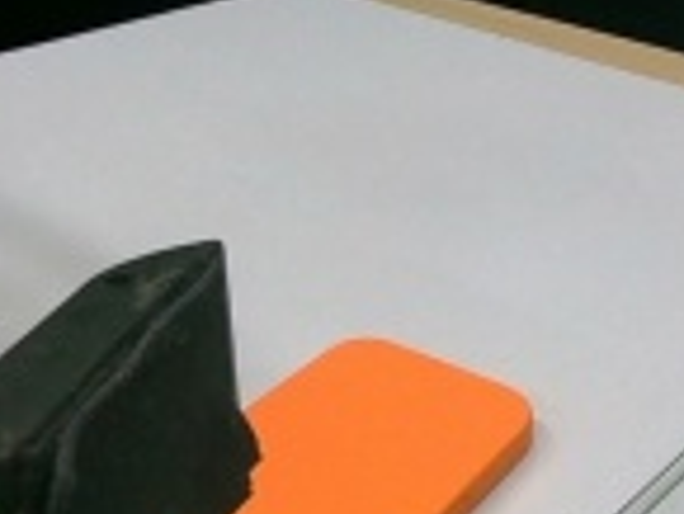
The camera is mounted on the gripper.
How far does the camera sit from the spot at column 101, row 257, in centimeters? Return JSON.

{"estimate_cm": 42.7}

From where this photo was taken, how far away is the spot at column 294, row 153, in centimeters? Return JSON.

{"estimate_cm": 50.0}

Which is the more faraway one, the spot at column 120, row 308 or the spot at column 568, row 290? Return JSON.

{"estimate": "spot at column 568, row 290"}

What's the distance to the spot at column 441, row 502 from the camera position, in centimeters? Return JSON.

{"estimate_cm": 26.9}

Less than 21 centimetres between the lens and the spot at column 209, row 511? Return JSON.

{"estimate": true}

Compute the depth of the spot at column 195, row 337 in camera coordinates. (in centimeters) Return JSON.

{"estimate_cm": 8.7}

